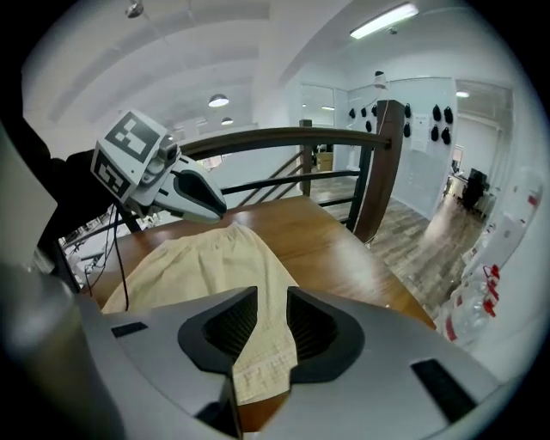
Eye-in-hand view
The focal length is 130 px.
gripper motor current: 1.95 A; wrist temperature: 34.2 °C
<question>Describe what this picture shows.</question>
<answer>A wide-angle view past a gripper's black jaws shows a pale yellow cloth garment on a wooden table, with a second marker-tagged gripper at the left and a bright indoor space with a railing behind.</answer>
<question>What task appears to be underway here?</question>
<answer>Two grippers seem to be handling or folding a piece of pale yellow clothing.</answer>
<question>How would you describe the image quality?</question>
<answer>Brightly lit, with strong fisheye distortion and dark corners.</answer>
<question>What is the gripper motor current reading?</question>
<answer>1.95 A</answer>
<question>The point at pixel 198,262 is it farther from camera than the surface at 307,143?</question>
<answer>no</answer>
